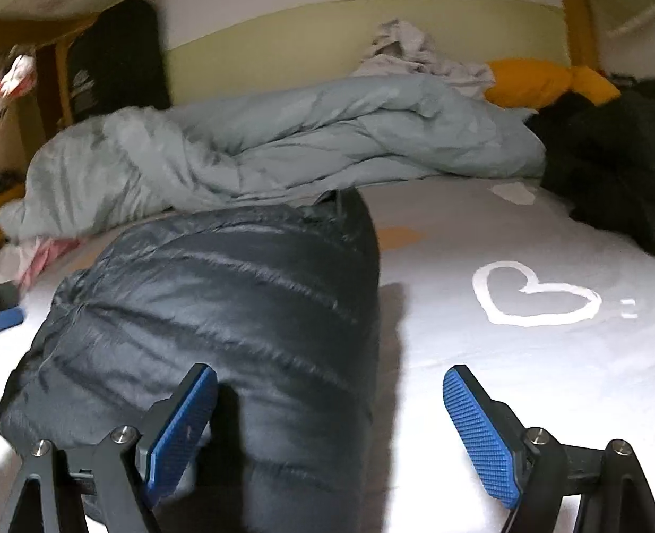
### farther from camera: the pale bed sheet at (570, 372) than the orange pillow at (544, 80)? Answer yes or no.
no

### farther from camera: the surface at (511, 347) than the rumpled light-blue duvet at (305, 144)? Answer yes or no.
no

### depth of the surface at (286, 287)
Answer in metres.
about 0.154 metres

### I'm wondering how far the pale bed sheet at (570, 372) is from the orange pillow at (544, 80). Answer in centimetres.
about 87.3 centimetres

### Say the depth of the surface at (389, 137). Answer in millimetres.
about 648 millimetres

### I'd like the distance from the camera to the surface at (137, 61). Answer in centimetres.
about 87.8 centimetres

